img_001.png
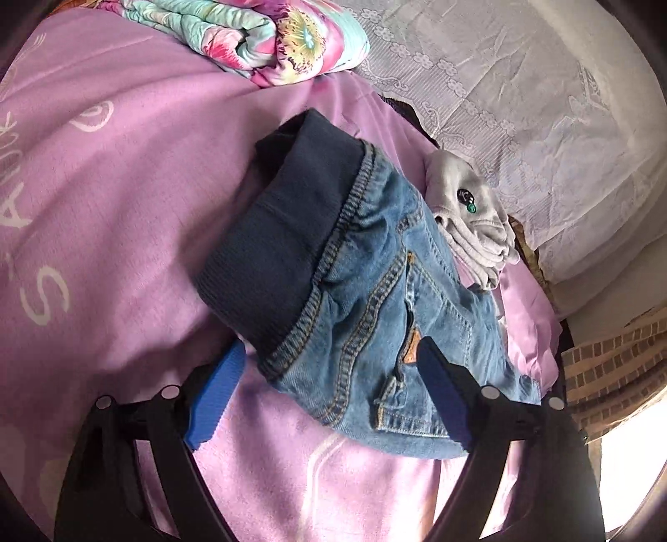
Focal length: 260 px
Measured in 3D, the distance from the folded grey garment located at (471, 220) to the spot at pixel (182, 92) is 0.443 metres.
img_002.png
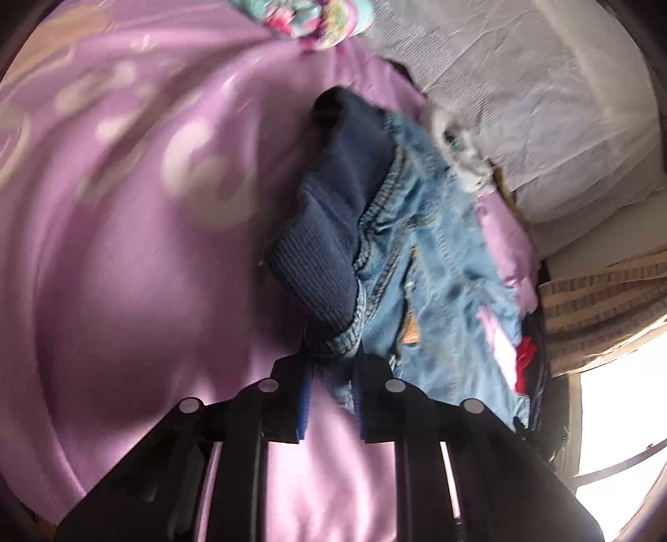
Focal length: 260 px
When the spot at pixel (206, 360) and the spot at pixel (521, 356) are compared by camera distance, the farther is the spot at pixel (521, 356).
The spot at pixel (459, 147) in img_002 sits 0.496 metres from the camera.
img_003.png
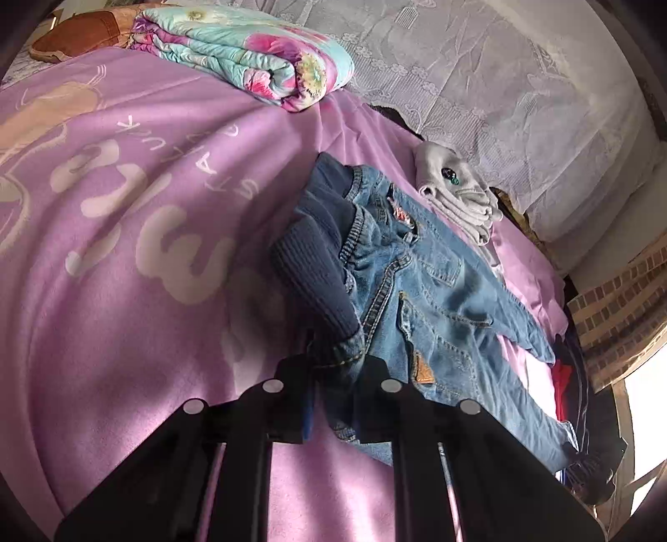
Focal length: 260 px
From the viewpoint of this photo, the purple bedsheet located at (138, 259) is 0.100 metres away.
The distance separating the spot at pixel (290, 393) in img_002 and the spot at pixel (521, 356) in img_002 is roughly 0.723 metres.
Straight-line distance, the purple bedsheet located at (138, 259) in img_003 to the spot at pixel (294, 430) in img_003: 0.106 metres.
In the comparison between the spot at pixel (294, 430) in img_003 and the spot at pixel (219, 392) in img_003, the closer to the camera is the spot at pixel (294, 430) in img_003.
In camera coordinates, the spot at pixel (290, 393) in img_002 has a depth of 0.074 metres.
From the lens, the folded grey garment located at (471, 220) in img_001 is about 0.393 metres away.
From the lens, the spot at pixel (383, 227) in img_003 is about 0.230 metres away.
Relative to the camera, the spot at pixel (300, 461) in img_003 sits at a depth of 0.108 metres.
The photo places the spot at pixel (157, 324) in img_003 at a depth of 0.095 metres.
